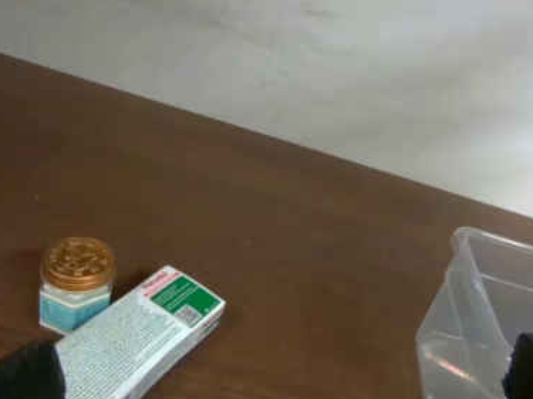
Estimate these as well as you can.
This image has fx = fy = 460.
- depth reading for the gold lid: 26.7 cm
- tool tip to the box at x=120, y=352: 18.5 cm
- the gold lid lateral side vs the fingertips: Left
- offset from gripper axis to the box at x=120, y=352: 9.1 cm to the left / 11.2 cm down
